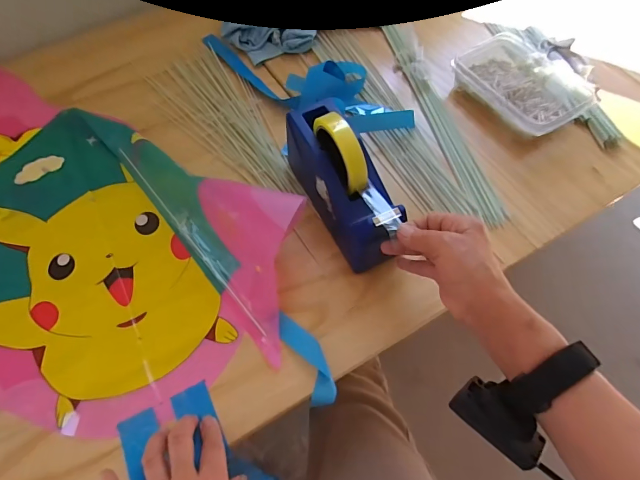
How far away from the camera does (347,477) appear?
456 mm

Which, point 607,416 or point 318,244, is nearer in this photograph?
point 607,416

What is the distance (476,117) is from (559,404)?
0.46 metres

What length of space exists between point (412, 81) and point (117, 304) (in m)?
0.54

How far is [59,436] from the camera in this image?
1.337ft

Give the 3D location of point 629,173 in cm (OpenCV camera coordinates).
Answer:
(40.9, -8.8, 55.5)

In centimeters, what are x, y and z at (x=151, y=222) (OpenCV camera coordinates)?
(-23.2, -2.3, 53.3)

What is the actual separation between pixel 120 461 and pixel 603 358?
107.8 cm

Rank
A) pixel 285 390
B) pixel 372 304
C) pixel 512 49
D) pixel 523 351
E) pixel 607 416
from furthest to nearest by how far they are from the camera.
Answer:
pixel 512 49
pixel 372 304
pixel 285 390
pixel 523 351
pixel 607 416

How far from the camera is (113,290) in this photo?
48.2cm

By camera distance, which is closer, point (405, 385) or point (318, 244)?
point (318, 244)

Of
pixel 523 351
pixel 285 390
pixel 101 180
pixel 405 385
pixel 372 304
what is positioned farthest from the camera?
pixel 405 385

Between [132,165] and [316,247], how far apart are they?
294 millimetres

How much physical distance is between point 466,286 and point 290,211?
0.19m

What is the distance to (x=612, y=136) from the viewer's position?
1.893 feet

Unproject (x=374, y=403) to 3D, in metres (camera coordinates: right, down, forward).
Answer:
(0.071, 0.215, 0.530)

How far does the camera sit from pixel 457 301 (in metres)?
0.36

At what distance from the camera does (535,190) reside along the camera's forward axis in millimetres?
557

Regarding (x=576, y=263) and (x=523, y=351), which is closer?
(x=523, y=351)

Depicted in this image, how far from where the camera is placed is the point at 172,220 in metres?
0.53

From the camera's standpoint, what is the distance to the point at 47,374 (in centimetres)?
43.3

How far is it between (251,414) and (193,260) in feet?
0.66

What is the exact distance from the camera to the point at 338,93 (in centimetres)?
62.4
